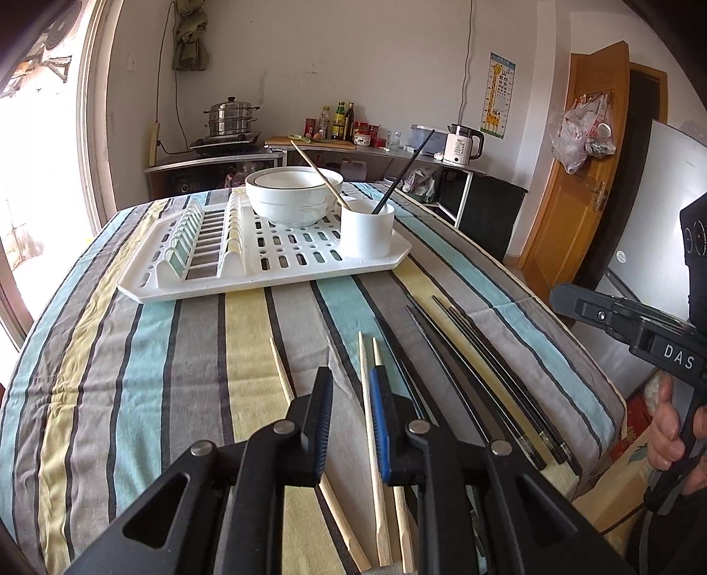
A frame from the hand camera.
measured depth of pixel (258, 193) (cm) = 34.4
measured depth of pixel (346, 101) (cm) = 133.1
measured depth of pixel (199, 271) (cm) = 29.3
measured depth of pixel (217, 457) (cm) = 6.5
